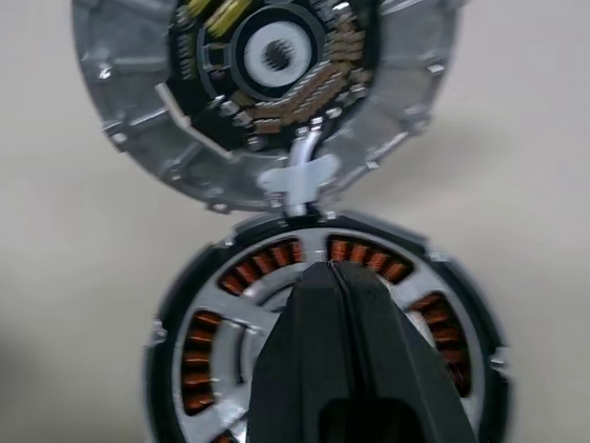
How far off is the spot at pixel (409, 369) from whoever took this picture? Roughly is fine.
6 centimeters.
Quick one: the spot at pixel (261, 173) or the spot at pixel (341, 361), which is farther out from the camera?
The spot at pixel (261, 173).
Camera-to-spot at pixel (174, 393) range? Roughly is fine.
10 centimeters.
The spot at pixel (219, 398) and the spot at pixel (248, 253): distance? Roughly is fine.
4 centimeters.
